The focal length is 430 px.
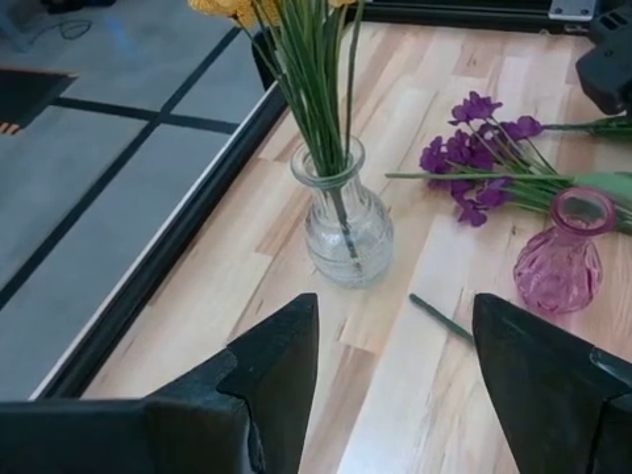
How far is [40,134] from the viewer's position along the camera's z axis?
93.20 inches

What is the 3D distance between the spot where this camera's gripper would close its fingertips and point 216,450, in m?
0.068

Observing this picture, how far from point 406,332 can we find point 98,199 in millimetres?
1919

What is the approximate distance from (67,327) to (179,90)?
1.339m

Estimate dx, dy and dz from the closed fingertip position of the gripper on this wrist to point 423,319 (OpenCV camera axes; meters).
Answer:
(0.068, 0.048, 0.237)

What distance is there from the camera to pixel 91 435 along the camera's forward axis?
0.120ft

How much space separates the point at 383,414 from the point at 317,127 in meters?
0.210

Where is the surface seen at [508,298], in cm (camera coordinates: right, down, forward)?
(16.0, 5.1, 33.8)

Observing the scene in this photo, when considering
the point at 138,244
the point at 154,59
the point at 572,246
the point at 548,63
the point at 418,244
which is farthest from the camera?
the point at 154,59

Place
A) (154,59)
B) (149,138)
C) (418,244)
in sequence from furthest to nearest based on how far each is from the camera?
(154,59)
(149,138)
(418,244)

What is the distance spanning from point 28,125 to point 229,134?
1.239 m

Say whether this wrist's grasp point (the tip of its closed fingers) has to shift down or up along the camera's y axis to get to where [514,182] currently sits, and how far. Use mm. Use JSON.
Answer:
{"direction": "up", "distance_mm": 70}

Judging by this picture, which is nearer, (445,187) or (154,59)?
(445,187)

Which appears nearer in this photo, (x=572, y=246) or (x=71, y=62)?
(x=572, y=246)

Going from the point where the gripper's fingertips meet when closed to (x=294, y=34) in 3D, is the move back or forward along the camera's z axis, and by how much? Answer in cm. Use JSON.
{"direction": "forward", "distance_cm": 12.1}

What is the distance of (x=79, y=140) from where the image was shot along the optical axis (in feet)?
7.401

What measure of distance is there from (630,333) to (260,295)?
0.305 meters

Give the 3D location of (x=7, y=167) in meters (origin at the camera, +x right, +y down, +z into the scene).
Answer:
(-1.521, -0.342, 2.252)

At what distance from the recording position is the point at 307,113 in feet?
0.839

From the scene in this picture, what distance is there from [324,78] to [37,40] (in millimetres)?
3614

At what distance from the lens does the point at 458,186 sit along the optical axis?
1.329ft

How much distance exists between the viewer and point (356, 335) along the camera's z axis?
0.352m

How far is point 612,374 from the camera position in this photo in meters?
0.060

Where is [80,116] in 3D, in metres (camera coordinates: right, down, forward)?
(-1.243, -0.641, 2.389)

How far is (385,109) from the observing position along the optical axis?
1.668 feet

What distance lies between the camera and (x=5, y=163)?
2279 millimetres

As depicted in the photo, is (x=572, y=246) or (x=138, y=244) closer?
(x=572, y=246)
